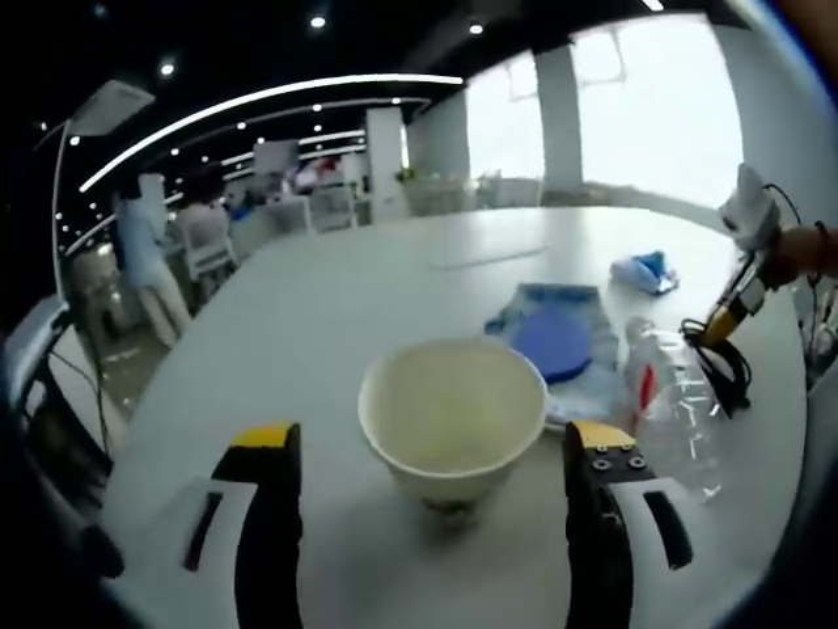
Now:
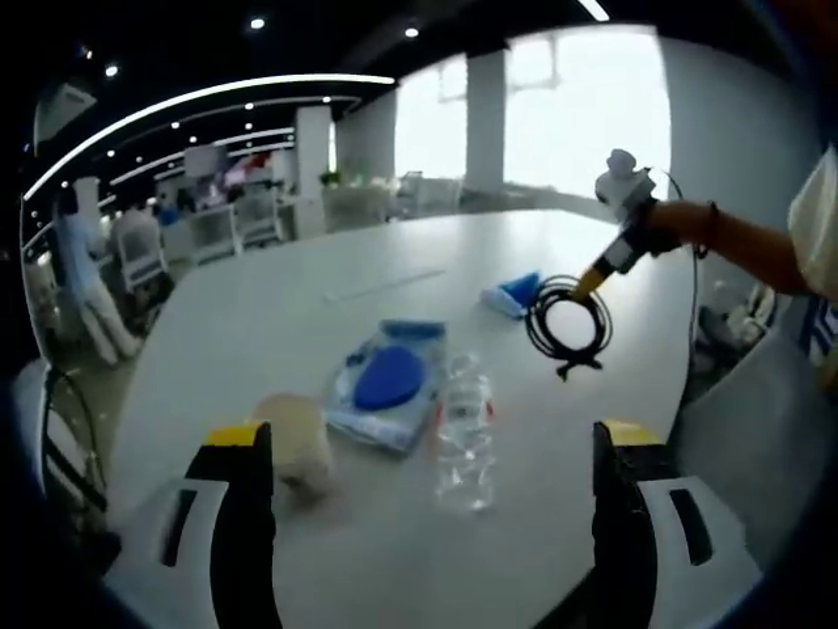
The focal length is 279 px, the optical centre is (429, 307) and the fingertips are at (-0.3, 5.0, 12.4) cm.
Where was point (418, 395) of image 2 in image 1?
[593, 366]
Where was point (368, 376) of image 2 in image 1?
[522, 344]
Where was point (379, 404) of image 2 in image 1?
[549, 377]
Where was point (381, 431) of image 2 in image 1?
[567, 412]
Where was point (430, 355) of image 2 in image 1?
[590, 321]
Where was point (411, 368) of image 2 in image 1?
[576, 335]
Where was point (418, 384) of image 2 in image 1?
[589, 354]
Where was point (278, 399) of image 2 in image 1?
[419, 352]
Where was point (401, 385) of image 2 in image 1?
[572, 354]
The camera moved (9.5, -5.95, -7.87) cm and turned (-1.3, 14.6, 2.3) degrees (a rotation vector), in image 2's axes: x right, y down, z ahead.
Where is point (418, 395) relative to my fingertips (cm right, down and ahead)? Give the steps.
Match in image 1: (593, 366)
Lens distortion: too large to triangulate
Depth by eye ~ 30.5 cm
Right of the camera ~ -1.3 cm
Down from the camera ~ 9.9 cm
From the fingertips = (right, down, depth) - fingertips = (-1.3, 9.9, 30.5) - (-0.3, 5.0, 12.4) = (-1.0, 4.9, 18.1) cm
Would closing now pinch that exact spot? no
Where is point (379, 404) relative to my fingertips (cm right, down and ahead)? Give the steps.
Match in image 1: (549, 377)
Lens distortion: too large to triangulate
Depth by eye ~ 28.5 cm
Right of the camera ~ -5.5 cm
Down from the camera ~ 10.4 cm
From the fingertips = (right, down, depth) - fingertips = (-5.5, 10.4, 28.5) - (-0.3, 5.0, 12.4) = (-5.2, 5.4, 16.1) cm
Would closing now pinch that exact spot? no
